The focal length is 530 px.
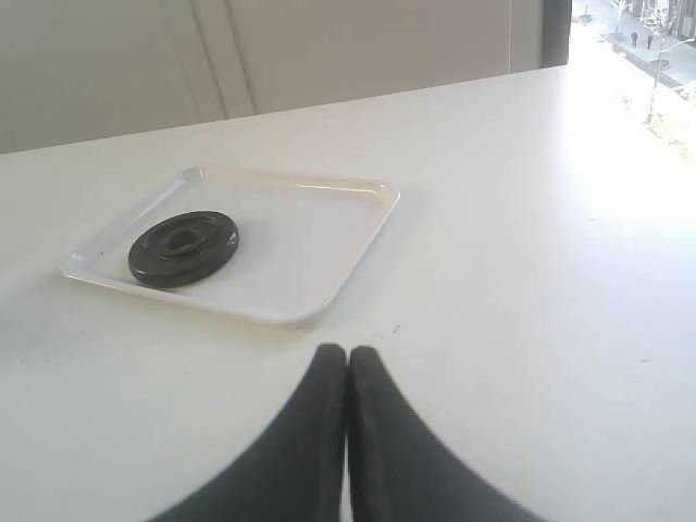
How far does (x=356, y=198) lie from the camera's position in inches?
20.24

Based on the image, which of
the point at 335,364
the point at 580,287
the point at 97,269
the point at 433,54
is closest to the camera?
the point at 335,364

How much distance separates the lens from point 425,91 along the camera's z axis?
2.327 ft

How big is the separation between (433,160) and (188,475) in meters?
0.372

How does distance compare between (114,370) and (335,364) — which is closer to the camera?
(335,364)

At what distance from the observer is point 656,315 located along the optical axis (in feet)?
1.097

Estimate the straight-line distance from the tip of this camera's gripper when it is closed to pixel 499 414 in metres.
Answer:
0.207

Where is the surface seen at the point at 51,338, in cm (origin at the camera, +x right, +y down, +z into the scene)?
(-23.0, 8.3, 42.1)

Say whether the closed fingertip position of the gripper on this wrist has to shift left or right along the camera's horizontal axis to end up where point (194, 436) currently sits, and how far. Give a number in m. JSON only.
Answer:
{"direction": "left", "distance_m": 0.090}

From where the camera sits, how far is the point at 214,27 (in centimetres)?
78.0

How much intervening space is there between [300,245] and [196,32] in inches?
18.56

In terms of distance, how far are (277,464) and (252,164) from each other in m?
0.569

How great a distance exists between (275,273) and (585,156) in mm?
308

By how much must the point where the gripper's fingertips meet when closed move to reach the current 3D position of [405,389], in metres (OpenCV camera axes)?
(0.035, 0.062, 0.201)

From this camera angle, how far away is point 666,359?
30.7 centimetres

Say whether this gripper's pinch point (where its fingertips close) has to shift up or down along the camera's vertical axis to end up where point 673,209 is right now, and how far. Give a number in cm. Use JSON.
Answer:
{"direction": "up", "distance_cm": 5.0}

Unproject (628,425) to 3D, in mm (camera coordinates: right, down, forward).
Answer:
(145, 100, 279)

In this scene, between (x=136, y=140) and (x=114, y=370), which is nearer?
(x=114, y=370)

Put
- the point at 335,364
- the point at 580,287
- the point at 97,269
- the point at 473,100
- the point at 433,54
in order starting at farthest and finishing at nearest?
the point at 433,54, the point at 473,100, the point at 97,269, the point at 580,287, the point at 335,364

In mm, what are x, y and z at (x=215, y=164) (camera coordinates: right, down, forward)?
(-149, -77, 613)

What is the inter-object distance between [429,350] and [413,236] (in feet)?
0.417

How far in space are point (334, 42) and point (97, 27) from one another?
0.341 m

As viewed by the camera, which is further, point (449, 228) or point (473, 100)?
point (473, 100)

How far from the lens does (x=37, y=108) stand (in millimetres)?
838

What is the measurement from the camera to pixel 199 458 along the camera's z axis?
1.011 feet

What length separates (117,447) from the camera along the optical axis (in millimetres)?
325

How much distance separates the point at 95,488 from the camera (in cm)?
30.4
